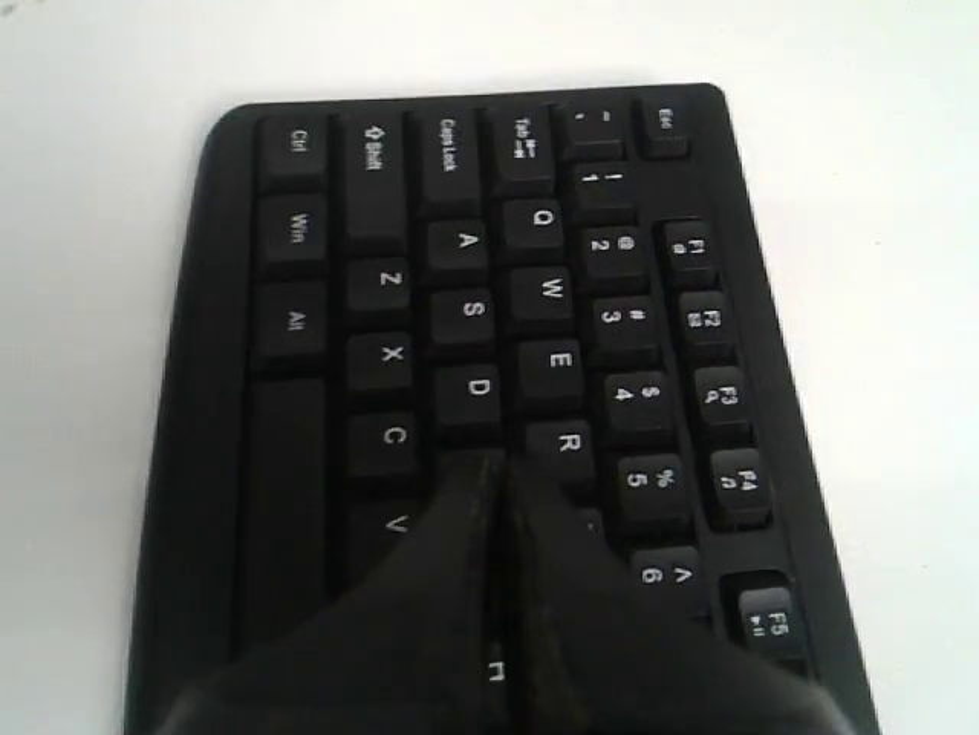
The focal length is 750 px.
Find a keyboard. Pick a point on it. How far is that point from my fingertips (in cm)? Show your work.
Where the fingertips would meet: pixel (499, 547), depth ≈ 12.0 cm
Keyboard: pixel (422, 279), depth ≈ 17.7 cm
Forward = object depth − fingertip depth = 17.7 − 12.0 = 5.7 cm
Right of the fingertips ≈ -1.7 cm
Down from the fingertips ≈ -4.7 cm
Total distance = √(forward² + right² + down²) = √(5.7² + (-1.7)² + (-4.7)²) = 7.6 cm
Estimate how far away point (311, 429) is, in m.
0.161
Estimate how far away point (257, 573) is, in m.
0.151
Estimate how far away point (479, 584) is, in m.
0.079
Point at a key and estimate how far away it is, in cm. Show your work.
Pixel: (375, 222)
Edge pixels: (345, 185), (404, 183)
Span in pixels = √((404 − 345)² + (185 − 183)²) = 59 px
Actual span ≈ 1.4 cm
Distance from the camera = focal length × actual span ÷ span in pixels = 750 × 1.4 ÷ 59 = 17.8 cm
